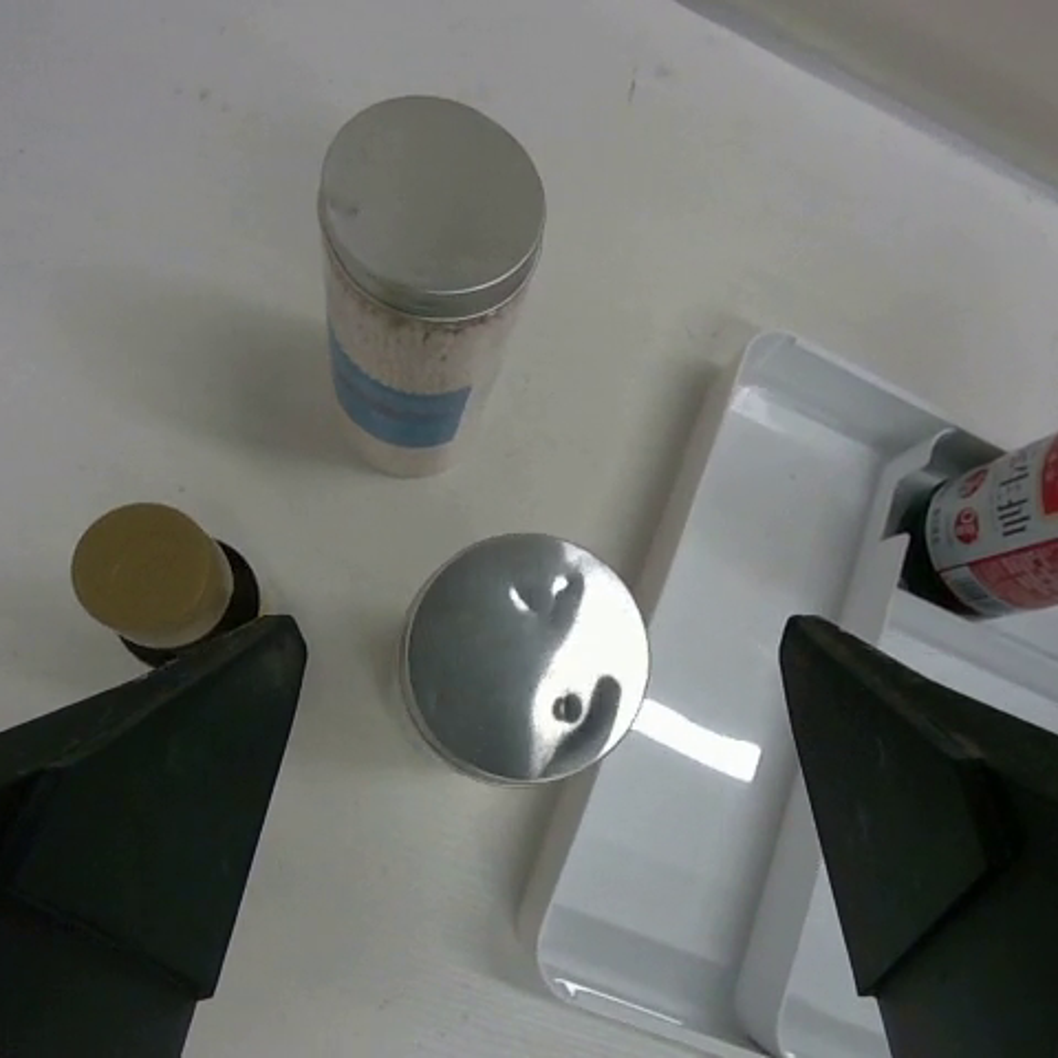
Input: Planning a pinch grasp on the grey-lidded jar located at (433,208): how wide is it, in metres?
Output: 0.054 metres
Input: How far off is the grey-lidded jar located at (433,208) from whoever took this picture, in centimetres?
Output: 21.5 centimetres
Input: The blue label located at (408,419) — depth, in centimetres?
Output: 28.9 centimetres
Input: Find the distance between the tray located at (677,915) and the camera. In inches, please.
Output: 13.2 inches
